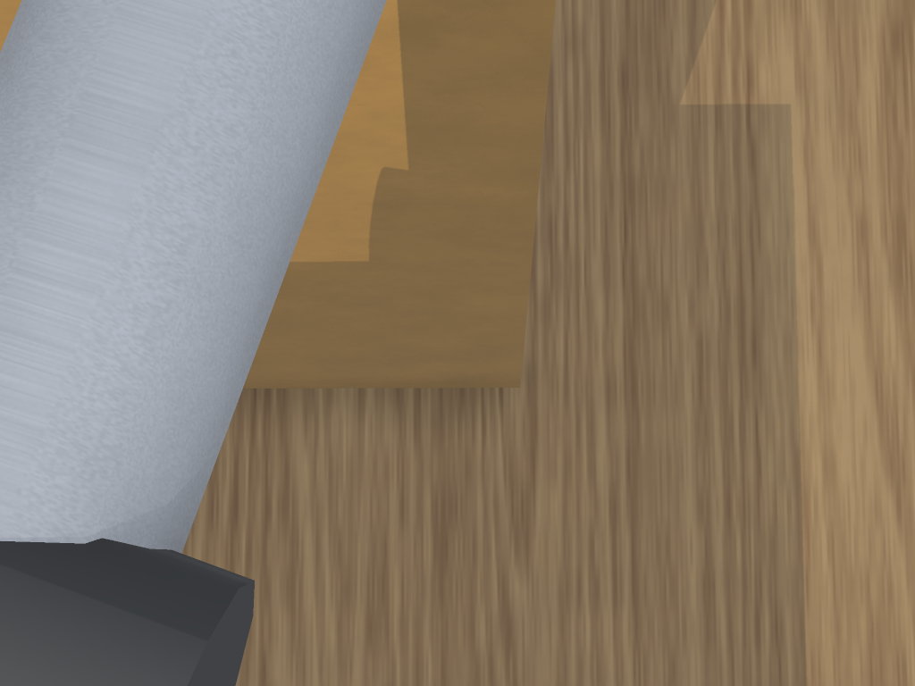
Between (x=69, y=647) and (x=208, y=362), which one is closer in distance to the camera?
(x=69, y=647)

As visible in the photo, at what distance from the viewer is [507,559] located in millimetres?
2207

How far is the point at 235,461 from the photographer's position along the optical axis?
222.2cm

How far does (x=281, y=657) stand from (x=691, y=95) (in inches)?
19.48

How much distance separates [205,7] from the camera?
0.585m

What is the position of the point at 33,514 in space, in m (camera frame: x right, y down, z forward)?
(-0.073, 0.030, 0.553)

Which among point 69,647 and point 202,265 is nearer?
point 69,647

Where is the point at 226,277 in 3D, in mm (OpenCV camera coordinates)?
(-42, -12, 581)

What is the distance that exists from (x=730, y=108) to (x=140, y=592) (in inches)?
69.35

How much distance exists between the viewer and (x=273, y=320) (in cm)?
203.0

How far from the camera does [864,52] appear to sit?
2288 millimetres

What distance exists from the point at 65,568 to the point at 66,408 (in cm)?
3.0

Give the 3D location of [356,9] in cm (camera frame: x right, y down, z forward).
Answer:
(-1.9, -6.3, 60.8)

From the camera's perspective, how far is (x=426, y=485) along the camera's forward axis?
2219 millimetres

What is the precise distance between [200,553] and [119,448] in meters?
1.655

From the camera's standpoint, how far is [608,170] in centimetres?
226.9

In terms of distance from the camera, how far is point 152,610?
544 millimetres

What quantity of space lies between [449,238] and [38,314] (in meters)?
1.271

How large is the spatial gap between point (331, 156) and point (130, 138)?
3.582 ft

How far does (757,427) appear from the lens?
87.71 inches
